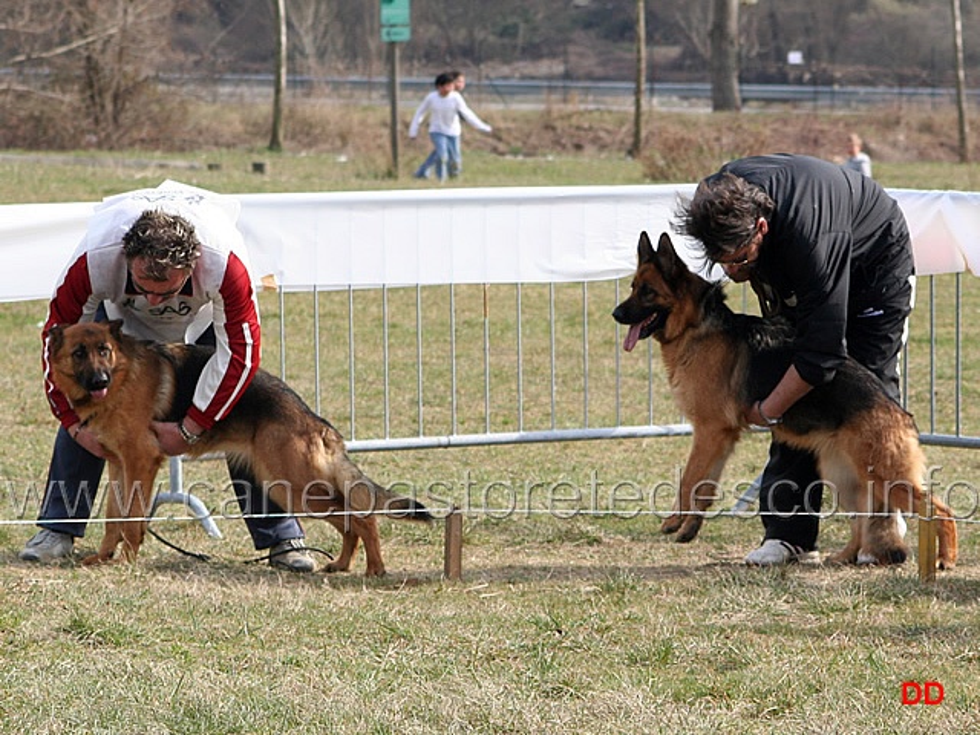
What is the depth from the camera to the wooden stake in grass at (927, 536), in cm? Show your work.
Edges: (928, 491), (928, 582)
Physical span parallel to the image plane ~ 35.4 cm
Span in pixels = 582 - 491 = 91 px
Focal length ~ 2850 px
Distance from the camera = focal length * physical span / span in pixels = 2850 * 35.4 / 91 = 1108.7 cm
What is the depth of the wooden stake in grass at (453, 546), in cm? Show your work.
Edges: (454, 510), (452, 580)
Physical span parallel to the image plane ~ 28.0 cm
Span in pixels = sqrt((454 - 452)**2 + (580 - 510)**2) = 70 px
Distance from the camera = focal length * physical span / span in pixels = 2850 * 28.0 / 70 = 1140.0 cm
